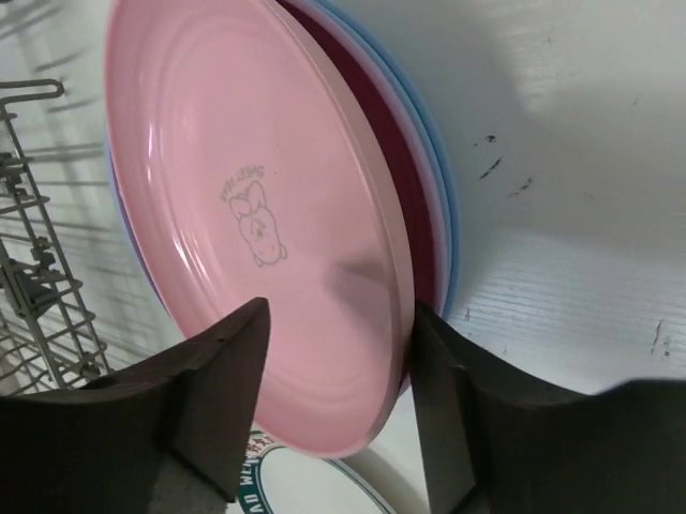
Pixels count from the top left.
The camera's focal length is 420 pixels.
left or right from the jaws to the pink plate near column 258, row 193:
Left
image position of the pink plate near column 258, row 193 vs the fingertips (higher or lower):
Higher
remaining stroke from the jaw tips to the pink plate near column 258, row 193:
5.8 centimetres
